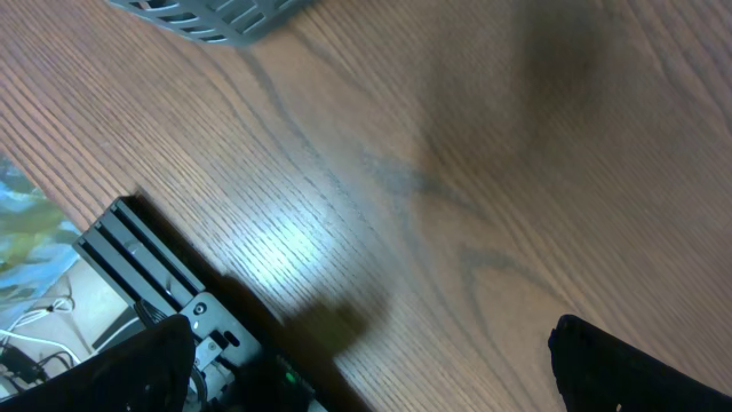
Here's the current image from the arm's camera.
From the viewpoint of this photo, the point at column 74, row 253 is 13.1 inches away.
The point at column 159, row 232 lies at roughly 12.5 inches from the camera.
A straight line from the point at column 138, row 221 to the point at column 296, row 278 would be 5.5 inches long.
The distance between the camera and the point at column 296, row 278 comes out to 12.8 inches.
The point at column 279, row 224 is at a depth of 12.7 inches.
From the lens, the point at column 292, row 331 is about 13.0 inches away.
